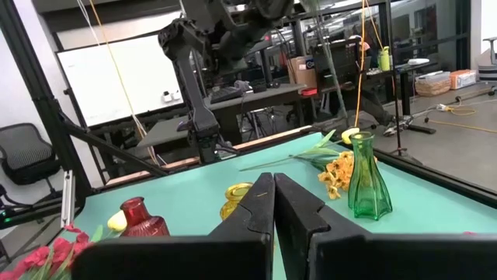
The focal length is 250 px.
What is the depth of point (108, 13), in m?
3.134
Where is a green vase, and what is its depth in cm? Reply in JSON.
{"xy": [370, 203], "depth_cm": 38.2}
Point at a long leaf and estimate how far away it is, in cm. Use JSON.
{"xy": [327, 138], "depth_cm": 67.2}
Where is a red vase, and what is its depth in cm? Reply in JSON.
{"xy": [145, 225], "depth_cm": 33.4}
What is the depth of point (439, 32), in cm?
369.6
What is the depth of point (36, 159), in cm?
305.1
